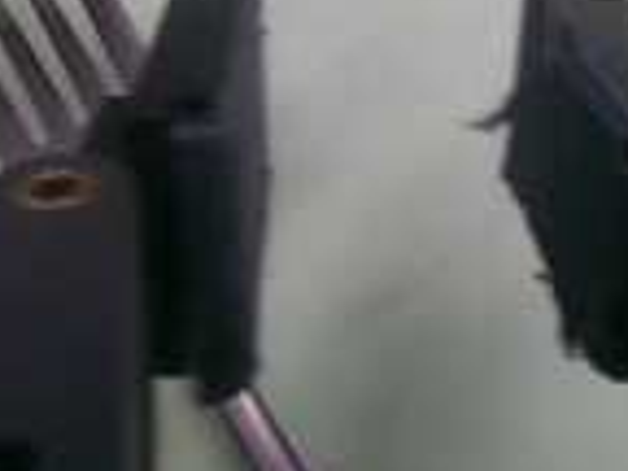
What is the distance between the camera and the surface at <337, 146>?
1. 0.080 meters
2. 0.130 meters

2

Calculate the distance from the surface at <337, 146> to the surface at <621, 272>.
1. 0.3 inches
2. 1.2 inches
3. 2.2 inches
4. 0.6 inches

3

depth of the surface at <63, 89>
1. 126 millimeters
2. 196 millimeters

1

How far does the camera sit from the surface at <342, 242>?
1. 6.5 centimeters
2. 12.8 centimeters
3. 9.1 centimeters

2

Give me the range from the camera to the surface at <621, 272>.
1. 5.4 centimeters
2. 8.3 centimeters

2

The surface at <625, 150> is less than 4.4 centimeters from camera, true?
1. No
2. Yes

1

